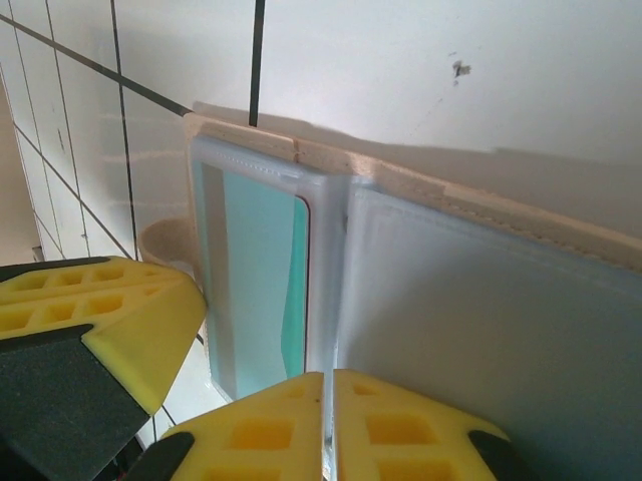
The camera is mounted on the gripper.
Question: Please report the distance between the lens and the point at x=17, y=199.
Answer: It's roughly 48.2 centimetres from the lens.

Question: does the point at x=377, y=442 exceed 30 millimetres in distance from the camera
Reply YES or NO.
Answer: YES

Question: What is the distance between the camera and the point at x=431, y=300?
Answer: 7.4 centimetres, roughly.

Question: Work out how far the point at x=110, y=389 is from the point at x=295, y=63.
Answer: Estimated: 10.2 centimetres.

